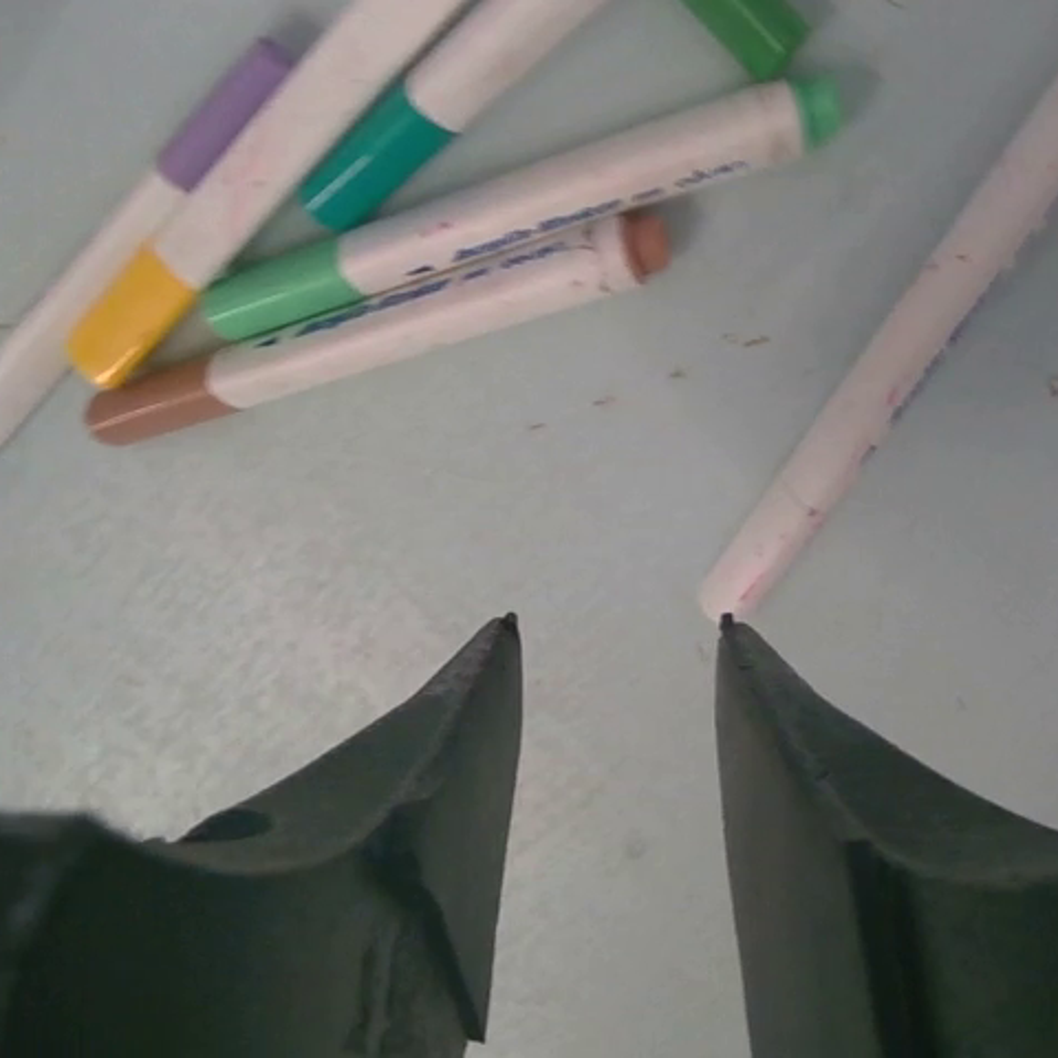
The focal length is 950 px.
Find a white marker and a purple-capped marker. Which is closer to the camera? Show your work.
White marker: pixel (349, 60), depth ≈ 16.4 cm
Purple-capped marker: pixel (12, 384), depth ≈ 19.7 cm
Comparison: 16.4 < 19.7
Answer: white marker
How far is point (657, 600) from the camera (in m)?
0.200
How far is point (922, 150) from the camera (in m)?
0.167
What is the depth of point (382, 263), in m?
0.176
